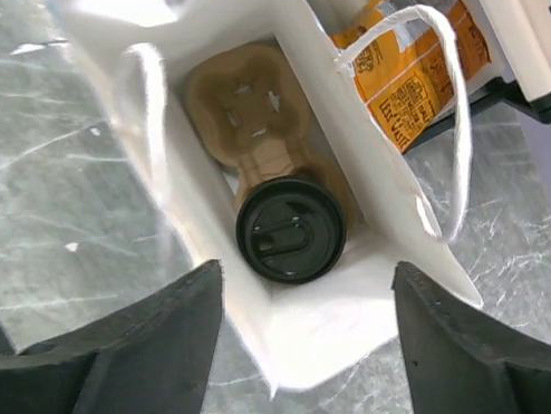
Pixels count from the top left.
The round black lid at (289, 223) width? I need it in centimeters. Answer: The round black lid at (289, 223): about 8.4cm.
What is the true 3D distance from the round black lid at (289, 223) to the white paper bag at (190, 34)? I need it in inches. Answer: The distance is about 5.9in.
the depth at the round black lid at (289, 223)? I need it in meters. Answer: Roughly 0.337m.
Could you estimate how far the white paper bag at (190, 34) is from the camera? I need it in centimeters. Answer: Somewhere near 25.4cm.
